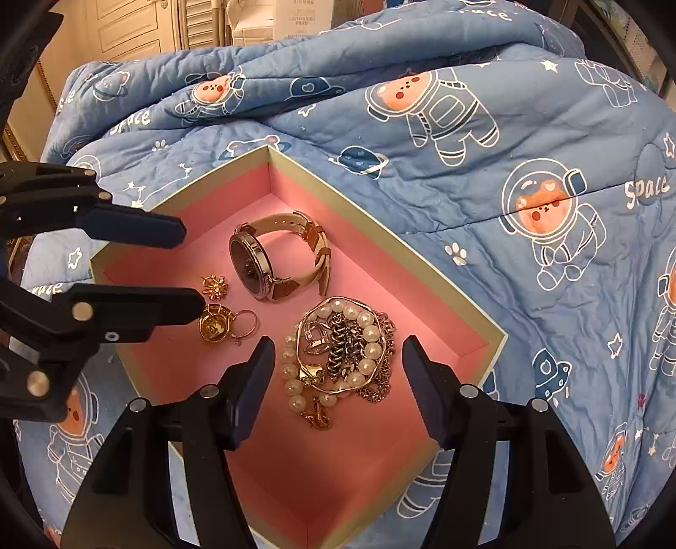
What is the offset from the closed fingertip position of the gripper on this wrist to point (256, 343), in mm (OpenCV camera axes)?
(-49, 6, 16)

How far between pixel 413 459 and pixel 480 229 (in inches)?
6.73

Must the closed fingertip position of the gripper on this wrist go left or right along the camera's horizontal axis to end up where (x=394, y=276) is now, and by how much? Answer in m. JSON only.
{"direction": "right", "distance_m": 0.034}

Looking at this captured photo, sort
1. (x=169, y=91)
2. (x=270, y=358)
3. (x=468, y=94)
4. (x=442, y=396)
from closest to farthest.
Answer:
(x=442, y=396), (x=270, y=358), (x=468, y=94), (x=169, y=91)

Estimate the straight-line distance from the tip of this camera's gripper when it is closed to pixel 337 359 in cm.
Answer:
1.7

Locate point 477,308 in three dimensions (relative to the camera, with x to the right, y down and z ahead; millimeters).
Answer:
(72, 19, 119)

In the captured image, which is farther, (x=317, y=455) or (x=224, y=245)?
(x=224, y=245)

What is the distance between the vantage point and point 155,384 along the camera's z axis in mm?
101

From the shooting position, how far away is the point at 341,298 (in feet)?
0.485

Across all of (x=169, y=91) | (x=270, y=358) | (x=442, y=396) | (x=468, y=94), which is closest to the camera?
(x=442, y=396)

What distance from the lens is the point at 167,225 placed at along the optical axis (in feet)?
0.348

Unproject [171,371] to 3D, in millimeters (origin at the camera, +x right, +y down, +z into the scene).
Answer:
(-102, 61, 127)

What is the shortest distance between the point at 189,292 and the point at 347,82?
23.5 cm

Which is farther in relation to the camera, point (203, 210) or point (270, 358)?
point (203, 210)

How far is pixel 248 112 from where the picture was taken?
0.239 metres

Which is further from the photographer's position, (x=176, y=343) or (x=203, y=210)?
(x=203, y=210)

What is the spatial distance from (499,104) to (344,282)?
0.566 ft

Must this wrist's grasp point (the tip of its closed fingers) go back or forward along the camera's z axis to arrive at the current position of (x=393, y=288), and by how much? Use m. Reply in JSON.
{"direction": "forward", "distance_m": 0.035}

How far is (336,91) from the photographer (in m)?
0.212

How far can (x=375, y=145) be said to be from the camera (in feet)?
0.678

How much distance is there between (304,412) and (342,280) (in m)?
0.087

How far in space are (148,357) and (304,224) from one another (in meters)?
0.135

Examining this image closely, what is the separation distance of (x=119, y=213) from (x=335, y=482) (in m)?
0.174

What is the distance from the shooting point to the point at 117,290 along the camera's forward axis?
6.3cm

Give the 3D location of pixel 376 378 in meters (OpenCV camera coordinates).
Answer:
(0.022, 0.060, 0.138)

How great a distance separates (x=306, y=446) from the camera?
0.119 meters

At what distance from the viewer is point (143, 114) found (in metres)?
0.196
